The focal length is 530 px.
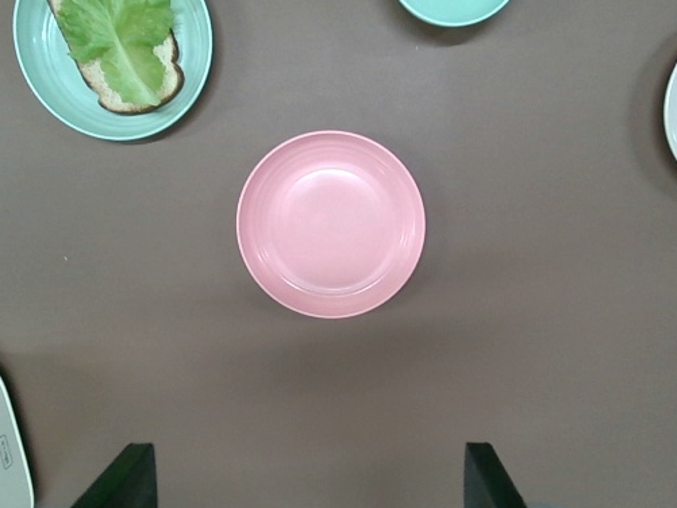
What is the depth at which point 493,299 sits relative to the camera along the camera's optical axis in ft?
1.90

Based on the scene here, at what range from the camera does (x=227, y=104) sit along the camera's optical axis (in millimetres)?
556

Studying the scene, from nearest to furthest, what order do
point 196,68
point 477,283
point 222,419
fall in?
point 196,68 < point 477,283 < point 222,419

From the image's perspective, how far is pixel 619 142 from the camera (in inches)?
21.53

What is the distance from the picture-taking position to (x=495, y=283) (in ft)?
1.89

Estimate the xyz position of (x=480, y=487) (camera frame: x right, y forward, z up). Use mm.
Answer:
(36, 130, -59)

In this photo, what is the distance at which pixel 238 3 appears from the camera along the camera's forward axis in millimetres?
538

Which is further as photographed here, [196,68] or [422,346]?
[422,346]

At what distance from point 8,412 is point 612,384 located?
696mm

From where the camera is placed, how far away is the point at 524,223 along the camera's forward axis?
56.5cm

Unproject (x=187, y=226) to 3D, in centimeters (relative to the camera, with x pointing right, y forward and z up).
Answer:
(-16.6, 57.9, 3.1)

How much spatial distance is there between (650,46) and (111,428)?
73.1cm

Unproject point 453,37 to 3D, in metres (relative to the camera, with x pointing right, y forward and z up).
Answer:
(0.118, 0.536, 0.223)

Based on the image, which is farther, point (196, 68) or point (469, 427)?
point (469, 427)

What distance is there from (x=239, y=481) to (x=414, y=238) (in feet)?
1.18

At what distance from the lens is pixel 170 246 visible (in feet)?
1.91

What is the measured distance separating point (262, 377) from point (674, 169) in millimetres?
506

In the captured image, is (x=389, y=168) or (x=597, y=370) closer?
(x=389, y=168)

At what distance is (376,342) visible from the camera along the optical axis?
1.944 ft

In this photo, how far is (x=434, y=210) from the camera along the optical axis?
22.31 inches

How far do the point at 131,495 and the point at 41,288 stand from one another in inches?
21.38

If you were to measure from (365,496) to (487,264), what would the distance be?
12.32 inches

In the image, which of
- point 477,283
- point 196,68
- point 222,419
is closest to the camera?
point 196,68
